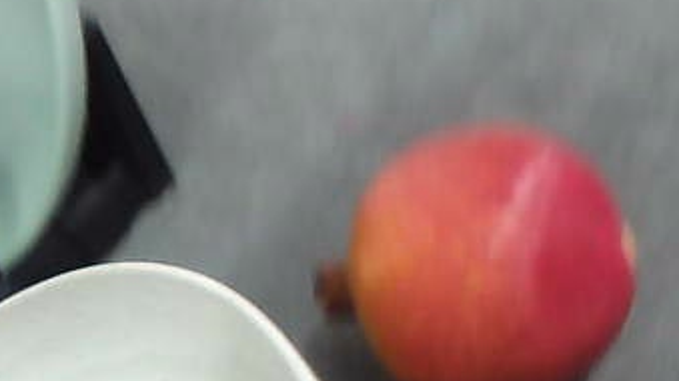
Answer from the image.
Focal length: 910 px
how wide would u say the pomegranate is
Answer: 3.1 inches.
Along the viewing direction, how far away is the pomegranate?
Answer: 8.8 inches.
